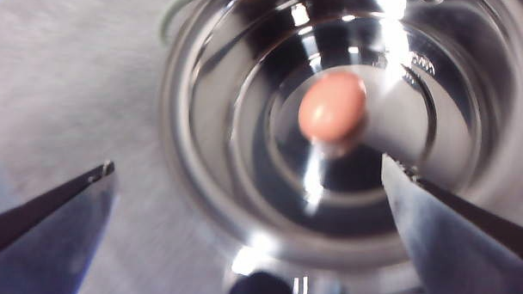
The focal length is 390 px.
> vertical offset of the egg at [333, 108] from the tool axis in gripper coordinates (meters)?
The gripper should go 0.034m down.
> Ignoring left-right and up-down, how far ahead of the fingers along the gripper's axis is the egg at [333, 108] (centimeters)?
13.7cm from the fingertips.
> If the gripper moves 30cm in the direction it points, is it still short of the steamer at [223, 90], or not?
No.
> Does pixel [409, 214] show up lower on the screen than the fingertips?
Yes.
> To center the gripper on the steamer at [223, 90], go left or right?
Left, as far as I can tell.
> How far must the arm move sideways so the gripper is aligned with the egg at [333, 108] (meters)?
0.056m to the right or so.
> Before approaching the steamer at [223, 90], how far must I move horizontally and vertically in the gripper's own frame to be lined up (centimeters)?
Go 2.4cm to the left and 3.2cm down.
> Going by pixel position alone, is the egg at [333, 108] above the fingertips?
Yes.
